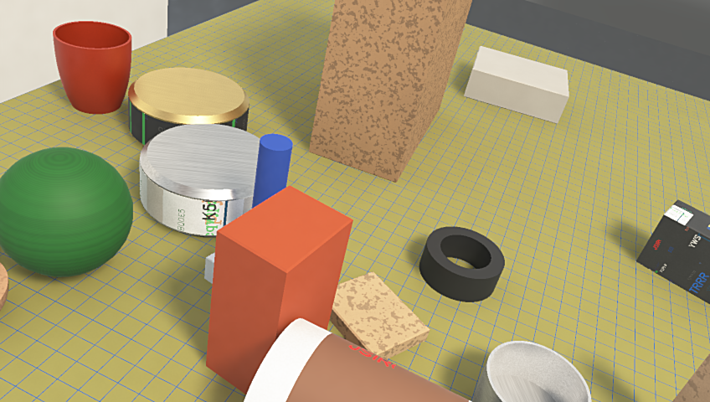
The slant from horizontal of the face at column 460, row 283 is 90°.
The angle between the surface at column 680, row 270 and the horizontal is 90°.
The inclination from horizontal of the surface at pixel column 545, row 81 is 0°.
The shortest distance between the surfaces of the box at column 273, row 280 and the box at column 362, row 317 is 0.5in.
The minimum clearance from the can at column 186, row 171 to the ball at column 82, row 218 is 0.8in.
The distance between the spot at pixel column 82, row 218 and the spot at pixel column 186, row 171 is 3.2in.
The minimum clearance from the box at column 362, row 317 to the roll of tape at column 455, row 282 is 1.3in.
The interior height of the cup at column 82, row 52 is 2.0in.
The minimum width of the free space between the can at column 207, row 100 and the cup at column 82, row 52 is 0.4in.
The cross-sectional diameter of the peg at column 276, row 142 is 0.7in.
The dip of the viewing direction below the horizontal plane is 34°.
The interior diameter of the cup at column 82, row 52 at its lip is 1.9in.
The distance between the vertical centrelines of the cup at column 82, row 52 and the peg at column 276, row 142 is 8.5in.
